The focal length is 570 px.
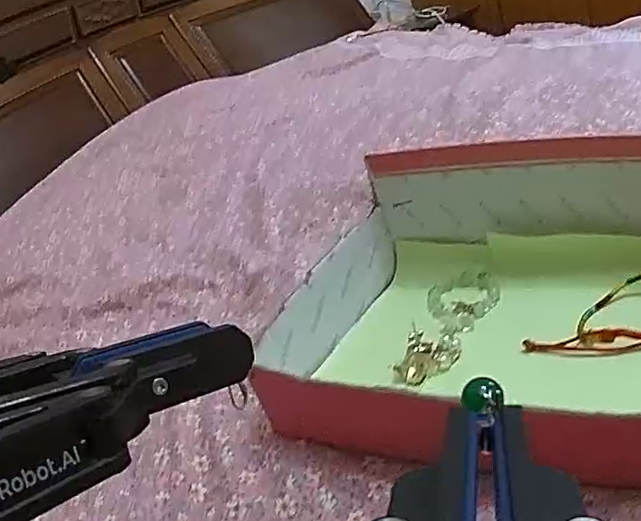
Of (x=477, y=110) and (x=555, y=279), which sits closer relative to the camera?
(x=555, y=279)

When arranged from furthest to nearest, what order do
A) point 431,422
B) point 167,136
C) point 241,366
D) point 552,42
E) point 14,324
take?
point 552,42
point 167,136
point 14,324
point 431,422
point 241,366

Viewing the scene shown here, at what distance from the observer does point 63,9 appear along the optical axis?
3.638 ft

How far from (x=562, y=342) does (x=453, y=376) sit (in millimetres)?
57

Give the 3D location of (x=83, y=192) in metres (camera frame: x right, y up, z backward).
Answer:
(-0.335, 0.093, -0.740)

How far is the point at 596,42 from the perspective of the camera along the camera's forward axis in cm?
92.3

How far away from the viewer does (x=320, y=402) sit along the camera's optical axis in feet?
0.799

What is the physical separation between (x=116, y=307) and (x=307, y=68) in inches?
27.71

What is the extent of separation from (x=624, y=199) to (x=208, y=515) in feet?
0.918

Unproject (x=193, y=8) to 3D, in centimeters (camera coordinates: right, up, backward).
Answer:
(-35.6, 62.7, -133.1)

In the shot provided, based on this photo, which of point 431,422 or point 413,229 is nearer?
point 431,422

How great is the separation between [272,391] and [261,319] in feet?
0.414

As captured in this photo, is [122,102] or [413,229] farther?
[122,102]

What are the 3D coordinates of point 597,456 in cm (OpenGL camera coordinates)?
(9.5, -7.1, -17.5)

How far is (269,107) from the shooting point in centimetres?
82.3

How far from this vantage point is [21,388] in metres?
0.168

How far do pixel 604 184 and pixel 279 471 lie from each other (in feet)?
0.757

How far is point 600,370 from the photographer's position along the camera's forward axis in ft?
0.784

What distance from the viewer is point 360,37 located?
135.5 centimetres

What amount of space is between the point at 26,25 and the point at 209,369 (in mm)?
1204

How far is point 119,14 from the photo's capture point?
1.227m

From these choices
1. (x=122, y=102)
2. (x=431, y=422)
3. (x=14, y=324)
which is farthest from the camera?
(x=122, y=102)

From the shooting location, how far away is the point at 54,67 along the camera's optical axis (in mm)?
1058
